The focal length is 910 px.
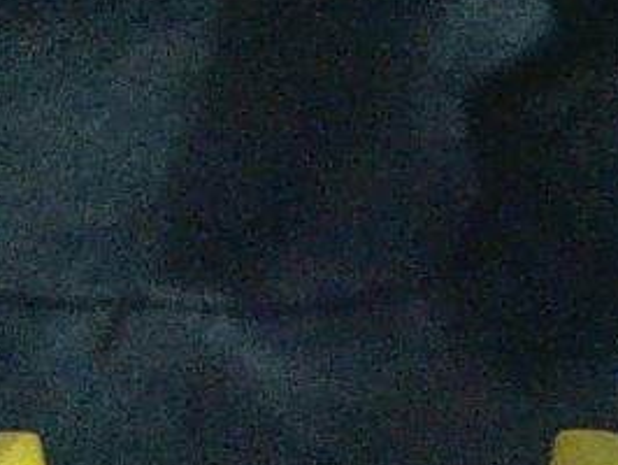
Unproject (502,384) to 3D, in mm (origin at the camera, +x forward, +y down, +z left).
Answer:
(154, 25, -32)

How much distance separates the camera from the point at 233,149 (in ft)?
0.48

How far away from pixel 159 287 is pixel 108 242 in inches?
0.45

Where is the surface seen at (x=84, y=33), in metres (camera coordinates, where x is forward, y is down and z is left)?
(0.140, -0.031, 0.035)

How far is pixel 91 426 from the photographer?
0.552ft

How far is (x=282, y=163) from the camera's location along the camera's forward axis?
147 mm

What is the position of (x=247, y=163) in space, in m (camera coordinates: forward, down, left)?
(0.147, -0.011, 0.010)

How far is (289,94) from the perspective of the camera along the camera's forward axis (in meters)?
0.14

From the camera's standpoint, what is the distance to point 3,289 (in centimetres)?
16.1

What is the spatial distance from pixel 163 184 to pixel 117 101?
0.62 inches

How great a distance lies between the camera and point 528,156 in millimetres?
151

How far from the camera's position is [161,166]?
0.15m

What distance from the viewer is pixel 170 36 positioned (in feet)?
0.46

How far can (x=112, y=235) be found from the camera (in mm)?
152
